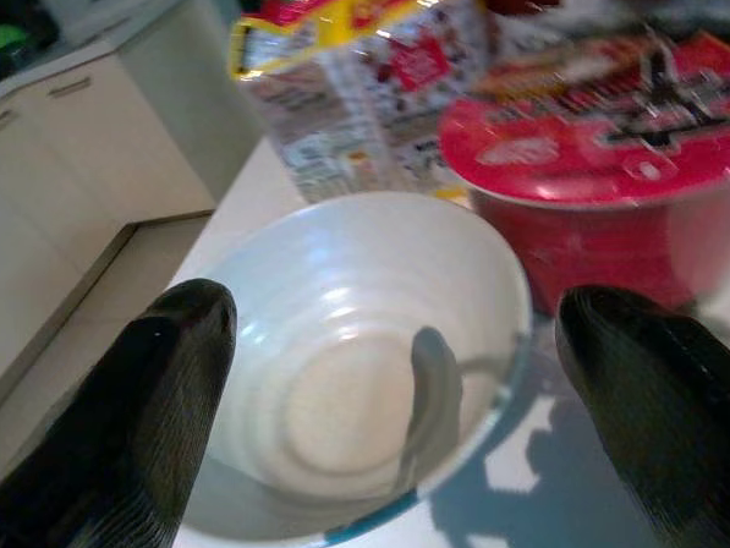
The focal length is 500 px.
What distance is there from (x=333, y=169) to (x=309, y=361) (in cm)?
12.2

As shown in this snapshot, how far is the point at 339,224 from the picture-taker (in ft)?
0.76

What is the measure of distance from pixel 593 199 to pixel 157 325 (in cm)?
13.2

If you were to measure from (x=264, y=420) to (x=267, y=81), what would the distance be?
0.18 metres

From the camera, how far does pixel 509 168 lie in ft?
0.59

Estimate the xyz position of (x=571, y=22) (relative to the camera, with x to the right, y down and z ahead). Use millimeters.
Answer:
(92, -112, 219)

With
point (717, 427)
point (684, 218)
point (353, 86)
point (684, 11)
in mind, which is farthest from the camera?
point (353, 86)

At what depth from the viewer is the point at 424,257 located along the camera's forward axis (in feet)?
0.69

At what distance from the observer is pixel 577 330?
93 millimetres

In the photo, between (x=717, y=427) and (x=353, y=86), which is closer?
(x=717, y=427)

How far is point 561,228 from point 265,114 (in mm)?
188

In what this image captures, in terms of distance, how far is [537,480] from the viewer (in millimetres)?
176

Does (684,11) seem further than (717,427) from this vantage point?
Yes

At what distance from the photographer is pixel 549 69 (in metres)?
0.22

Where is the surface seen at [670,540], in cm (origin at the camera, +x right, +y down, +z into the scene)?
(4.4, 3.9, 7.3)

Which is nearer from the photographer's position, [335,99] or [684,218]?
[684,218]

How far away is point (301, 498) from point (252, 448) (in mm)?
35

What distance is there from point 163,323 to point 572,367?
7.5cm

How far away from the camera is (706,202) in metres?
0.15

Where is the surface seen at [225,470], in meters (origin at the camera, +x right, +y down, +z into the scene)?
(-0.054, 0.076, 0.194)

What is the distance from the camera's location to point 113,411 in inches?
2.37

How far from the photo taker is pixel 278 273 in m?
0.24

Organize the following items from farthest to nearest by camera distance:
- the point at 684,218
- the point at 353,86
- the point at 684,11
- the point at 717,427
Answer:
the point at 353,86
the point at 684,11
the point at 684,218
the point at 717,427
